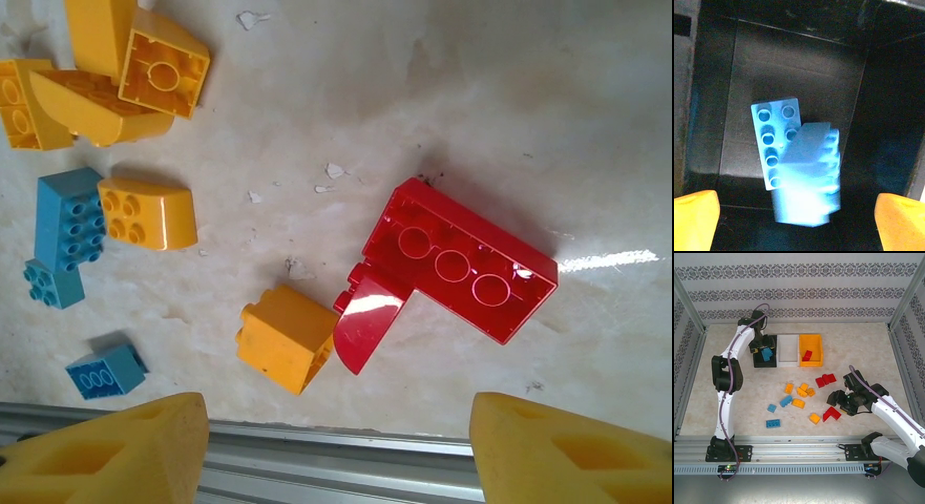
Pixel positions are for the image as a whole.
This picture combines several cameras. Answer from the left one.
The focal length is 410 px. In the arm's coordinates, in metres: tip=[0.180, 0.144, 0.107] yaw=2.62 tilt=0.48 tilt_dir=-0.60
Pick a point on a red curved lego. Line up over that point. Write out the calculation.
Red curved lego: at (368, 323)
Spot straight below the gripper: (430, 277)
Error right in the picture ~ -0.021 m
Error up in the picture ~ -0.021 m
Picture right, in the arm's axes = (cos(yaw), sin(yaw)) = (cos(2.62), sin(2.62)) = (-0.867, 0.498)
Picture up, in the arm's axes = (-sin(yaw), cos(yaw)) = (-0.498, -0.867)
Move = error right * picture right + error up * picture up = -0.021 * (-0.867, 0.498) + (-0.021) * (-0.498, -0.867) = (0.029, 0.008) m
Goal = tip + move = (0.180, 0.144) + (0.029, 0.008) = (0.209, 0.152) m
Distance to move = sqrt(0.029**2 + 0.008**2) = 0.030 m
Lined up to begin with (within 0.02 m)? 0.030 >= 0.02, so no
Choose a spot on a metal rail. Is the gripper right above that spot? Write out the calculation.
Metal rail: at (347, 451)
Spot straight below the gripper: (430, 277)
Error right in the picture ~ -0.048 m
Error up in the picture ~ -0.147 m
Picture right, in the arm's axes = (cos(yaw), sin(yaw)) = (cos(2.62), sin(2.62)) = (-0.867, 0.498)
Picture up, in the arm's axes = (-sin(yaw), cos(yaw)) = (-0.498, -0.867)
Move = error right * picture right + error up * picture up = -0.048 * (-0.867, 0.498) + (-0.147) * (-0.498, -0.867) = (0.115, 0.104) m
Goal = tip + move = (0.180, 0.144) + (0.115, 0.104) = (0.295, 0.248) m
Distance to move = sqrt(0.115**2 + 0.104**2) = 0.155 m
Lined up (within 0.02 m)? 0.155 >= 0.02, so no
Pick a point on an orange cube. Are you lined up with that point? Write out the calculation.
Orange cube: at (281, 338)
Spot straight below the gripper: (430, 277)
Error right in the picture ~ -0.063 m
Error up in the picture ~ -0.042 m
Picture right, in the arm's axes = (cos(yaw), sin(yaw)) = (cos(2.62), sin(2.62)) = (-0.867, 0.498)
Picture up, in the arm's axes = (-sin(yaw), cos(yaw)) = (-0.498, -0.867)
Move = error right * picture right + error up * picture up = -0.063 * (-0.867, 0.498) + (-0.042) * (-0.498, -0.867) = (0.076, 0.005) m
Goal = tip + move = (0.180, 0.144) + (0.076, 0.005) = (0.256, 0.149) m
Distance to move = sqrt(0.076**2 + 0.005**2) = 0.076 m
Lined up (within 0.02 m)? 0.076 >= 0.02, so no
